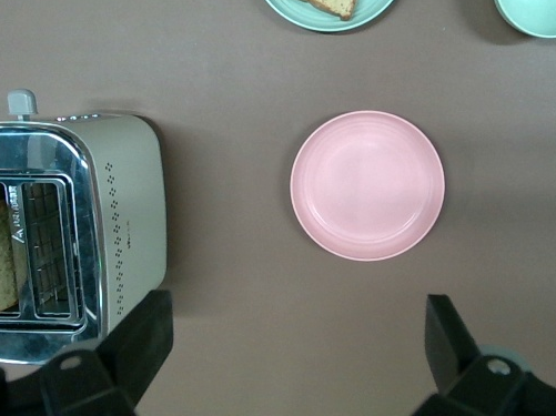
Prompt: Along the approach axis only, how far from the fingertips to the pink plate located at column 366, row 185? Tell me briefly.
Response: 16.3 inches along the approach axis.

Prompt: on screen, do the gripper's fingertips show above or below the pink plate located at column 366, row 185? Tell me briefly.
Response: In the 2D image, the gripper's fingertips are below the pink plate located at column 366, row 185.

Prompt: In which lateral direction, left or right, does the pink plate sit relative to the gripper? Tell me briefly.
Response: Right, I think.

